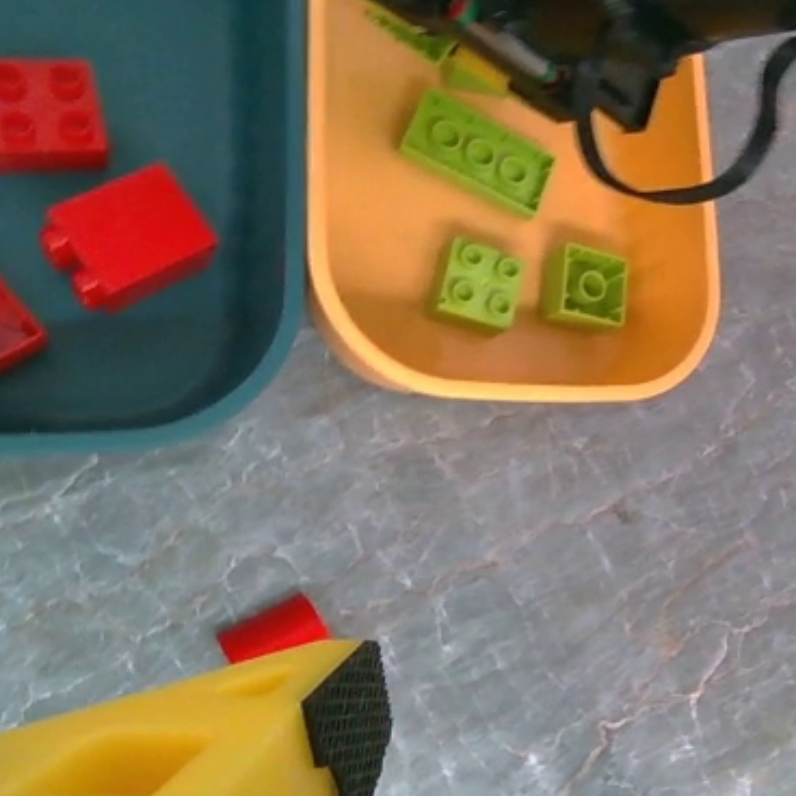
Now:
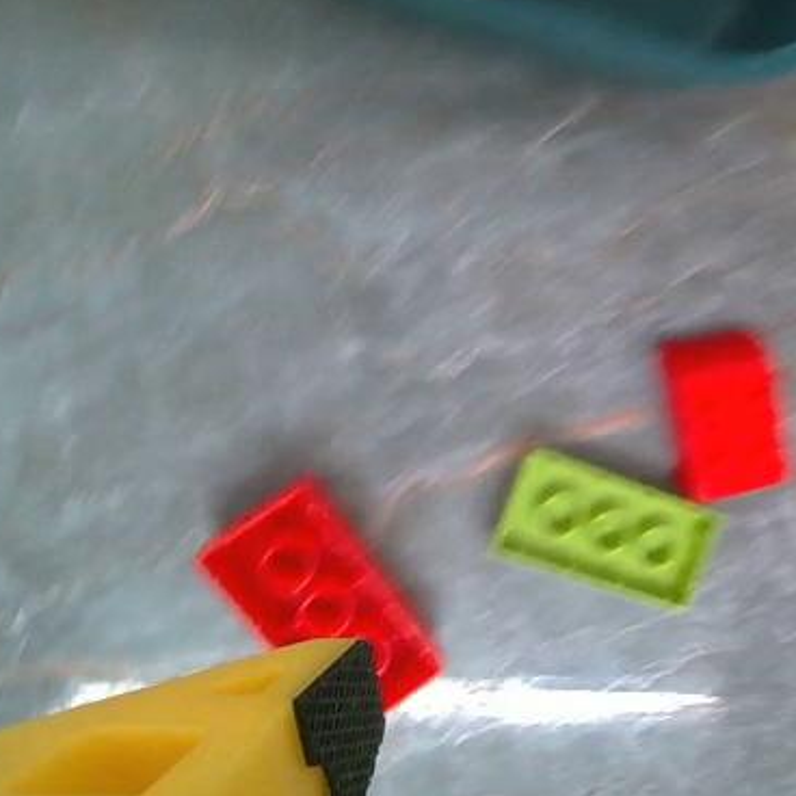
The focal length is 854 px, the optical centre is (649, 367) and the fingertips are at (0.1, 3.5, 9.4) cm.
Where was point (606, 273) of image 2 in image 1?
[151, 590]
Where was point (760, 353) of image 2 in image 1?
[323, 609]
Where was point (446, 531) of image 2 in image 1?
out of view
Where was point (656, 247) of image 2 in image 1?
[196, 552]
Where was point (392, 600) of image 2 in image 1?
out of view
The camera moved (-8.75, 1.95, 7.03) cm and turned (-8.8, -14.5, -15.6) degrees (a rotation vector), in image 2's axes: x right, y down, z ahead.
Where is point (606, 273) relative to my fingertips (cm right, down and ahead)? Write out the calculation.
In image 1: (151, 590)
Lens distortion: small
Corrected for the turn = (151, 590) rotated by (8.8, 14.5, 15.6) degrees = (393, 342)
Shift in x = 393 - 606 = -213 px
Pixels from centre = 393 - 649 = -256 px
Depth = (focal length * move right - pixels from centre * move ahead) / shift = (854 * (-8.75) - (-256) * 7.03) / (-213) = (-7472.5 - (-1799.68)) / (-213) = -5672.82 / (-213) = 26.6 cm
Right of the camera = (x - centre x) * depth / focal length = (606 - 649) * 26.6 / 854 = -1.3 cm
Down from the camera = (y - centre y) * depth / focal length = (273 - 367) * 26.6 / 854 = -2.9 cm
Offset = (right, down, depth) - fingertips = (-1.3, -2.9, 26.6) - (0.1, 3.5, 9.4) = (-1.4, -6.4, 17.2) cm
If I closed now, would that point be between the fingertips? no
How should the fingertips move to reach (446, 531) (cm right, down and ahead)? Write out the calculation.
In image 1: out of view, so can't triangulate
Depth by eye ~ 25.0 cm
Right of the camera = (x - centre x) * depth / focal length = (446 - 649) * 25.0 / 854 = -5.9 cm
Down from the camera = (y - centre y) * depth / focal length = (531 - 367) * 25.0 / 854 = 4.8 cm
Offset = (right, down, depth) - fingertips = (-5.9, 4.8, 25.0) - (0.1, 3.5, 9.4) = (-6.0, 1.3, 15.6) cm
If I closed now, would that point be between the fingertips? no
